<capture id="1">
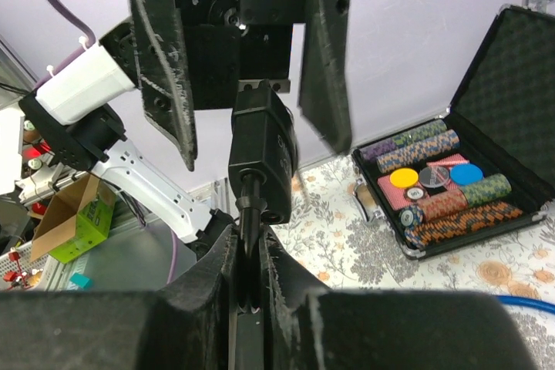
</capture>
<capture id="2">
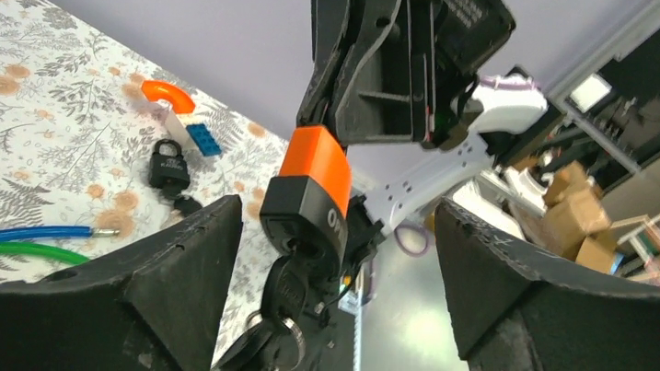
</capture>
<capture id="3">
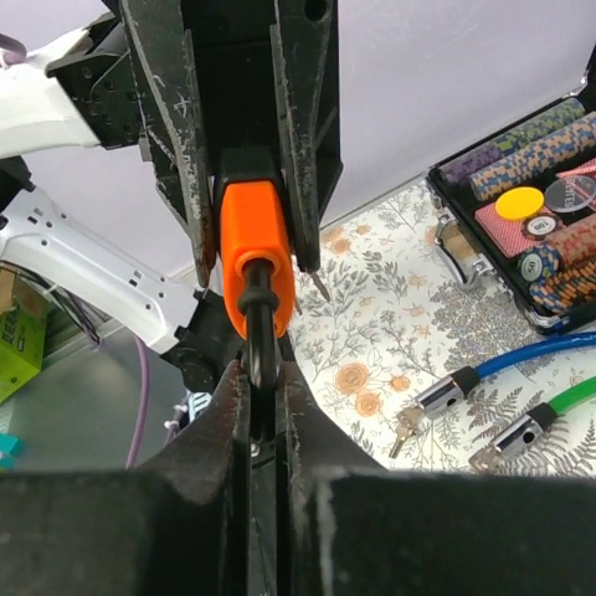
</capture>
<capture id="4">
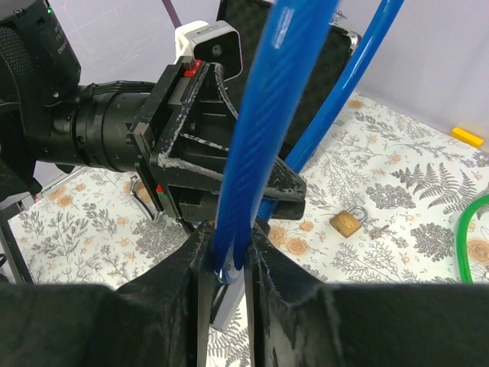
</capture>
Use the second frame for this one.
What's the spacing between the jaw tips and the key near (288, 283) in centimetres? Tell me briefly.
approx 3.4 centimetres
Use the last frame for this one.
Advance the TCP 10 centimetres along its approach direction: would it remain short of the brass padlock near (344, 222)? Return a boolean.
True
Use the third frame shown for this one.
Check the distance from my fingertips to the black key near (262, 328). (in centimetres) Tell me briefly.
approx 2.6 centimetres
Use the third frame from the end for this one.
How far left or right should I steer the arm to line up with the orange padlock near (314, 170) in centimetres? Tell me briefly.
Close to 0.7 centimetres left.
